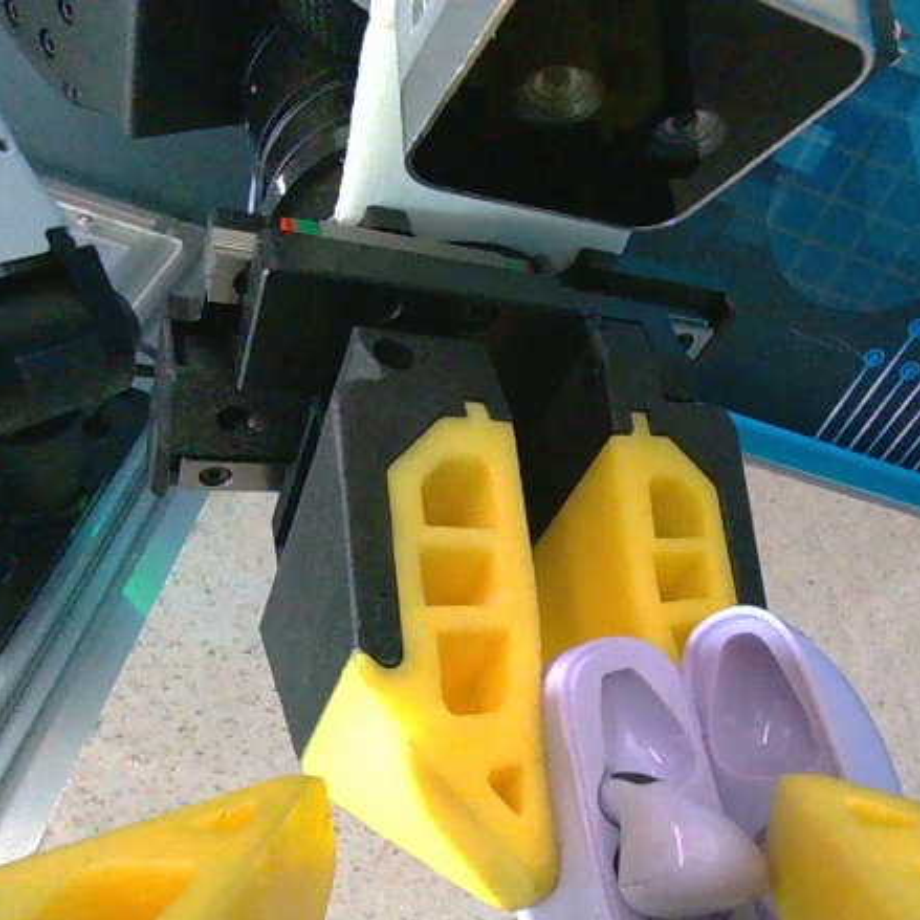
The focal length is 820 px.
> Are the gripper fingertips closer than 3 cm to the whitish earbud?
Yes
